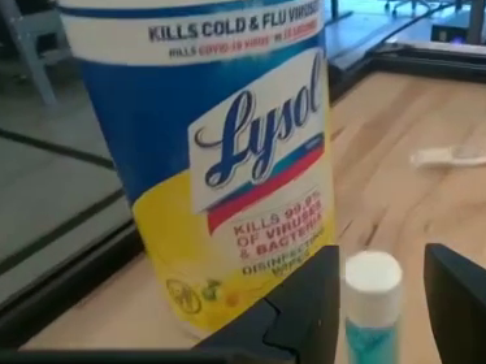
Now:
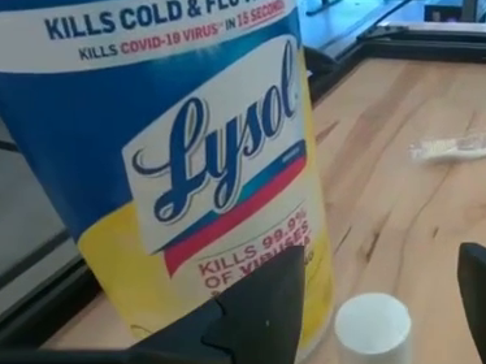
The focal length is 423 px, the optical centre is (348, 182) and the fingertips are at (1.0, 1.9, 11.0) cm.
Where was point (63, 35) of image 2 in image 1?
[160, 39]
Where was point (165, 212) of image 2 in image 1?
[213, 179]
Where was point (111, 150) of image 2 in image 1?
[176, 127]
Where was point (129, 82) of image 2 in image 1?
[200, 76]
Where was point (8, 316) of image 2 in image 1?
[53, 274]
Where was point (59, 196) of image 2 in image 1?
[125, 164]
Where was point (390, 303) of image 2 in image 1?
[387, 258]
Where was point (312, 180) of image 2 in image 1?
[327, 166]
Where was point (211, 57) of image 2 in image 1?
[262, 61]
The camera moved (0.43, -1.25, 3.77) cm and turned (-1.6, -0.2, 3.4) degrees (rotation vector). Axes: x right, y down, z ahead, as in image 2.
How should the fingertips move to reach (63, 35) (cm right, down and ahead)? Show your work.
Same point in image 1: (160, 39)
Lens distortion: small
With the camera's turn undone = (160, 39) rotated by (1.6, 0.2, -3.4) degrees = (151, 37)
Shift in x = 151 − 63 = 88 px
Pixels from centre = 151 − 348 = -197 px
Depth = (focal length × move right − pixels from centre × move ahead) ÷ shift = (423 × 0.43 − (-197) × 3.77) ÷ 88 = (181.89 − (-742.69)) ÷ 88 = 924.58 ÷ 88 = 10.5 cm
Right of the camera = (x − centre x) × depth ÷ focal length = (63 − 348) × 10.5 ÷ 423 = -7.1 cm
Down from the camera = (y − centre y) × depth ÷ focal length = (35 − 182) × 10.5 ÷ 423 = -3.6 cm
From the fingertips = (right, down, depth) − fingertips = (-7.1, -3.6, 10.5) − (1.0, 1.9, 11.0) = (-8.1, -5.5, -0.5) cm
Between the fingers? no
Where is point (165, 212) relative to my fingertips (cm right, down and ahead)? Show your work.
Same point in image 1: (213, 179)
Lens distortion: small
With the camera's turn undone = (213, 179) rotated by (1.6, 0.2, -3.4) degrees = (214, 175)
Shift in x = 214 − 165 = 49 px
Pixels from centre = 214 − 348 = -134 px
Depth = (focal length × move right − pixels from centre × move ahead) ÷ shift = (423 × 0.43 − (-134) × 3.77) ÷ 49 = (181.89 − (-505.18)) ÷ 49 = 687.07 ÷ 49 = 14.0 cm
Right of the camera = (x − centre x) × depth ÷ focal length = (165 − 348) × 14.0 ÷ 423 = -6.1 cm
Down from the camera = (y − centre y) × depth ÷ focal length = (212 − 182) × 14.0 ÷ 423 = 1.0 cm
From the fingertips = (right, down, depth) − fingertips = (-6.1, 1.0, 14.0) − (1.0, 1.9, 11.0) = (-7.1, -0.9, 3.0) cm
Between the fingers? no
